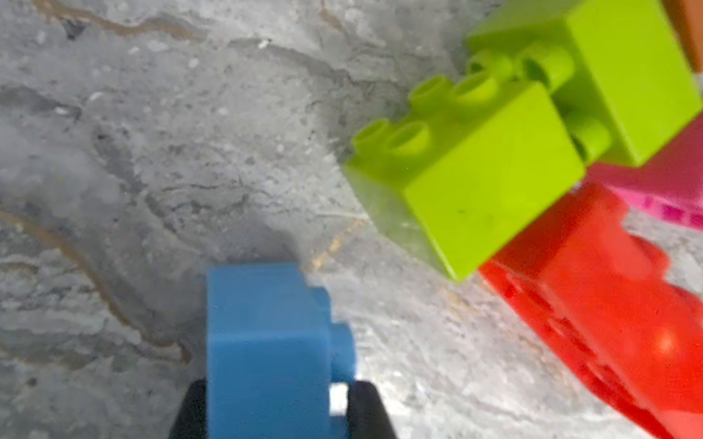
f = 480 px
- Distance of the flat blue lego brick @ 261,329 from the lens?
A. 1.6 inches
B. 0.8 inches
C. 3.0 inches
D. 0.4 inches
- C
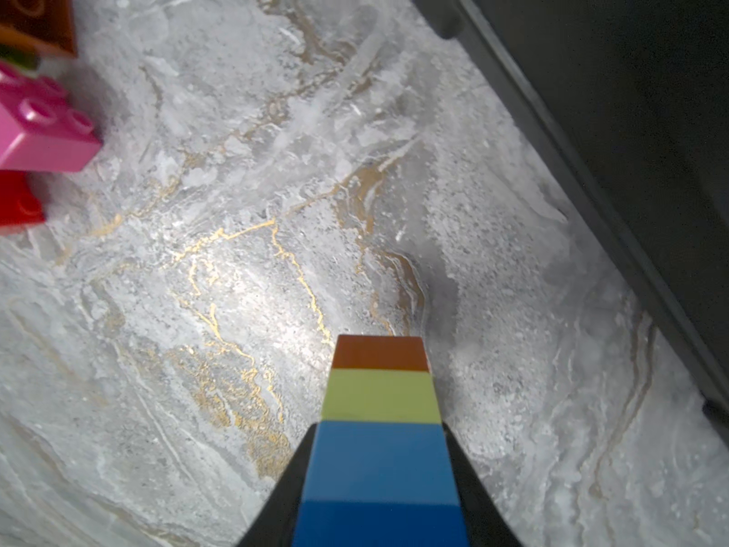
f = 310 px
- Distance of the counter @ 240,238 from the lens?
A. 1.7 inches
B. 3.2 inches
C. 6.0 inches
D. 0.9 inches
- C
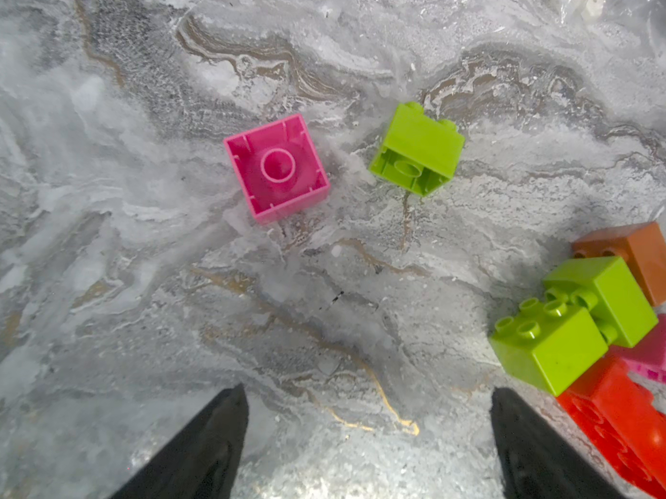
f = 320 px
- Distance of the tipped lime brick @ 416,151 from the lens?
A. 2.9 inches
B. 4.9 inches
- B
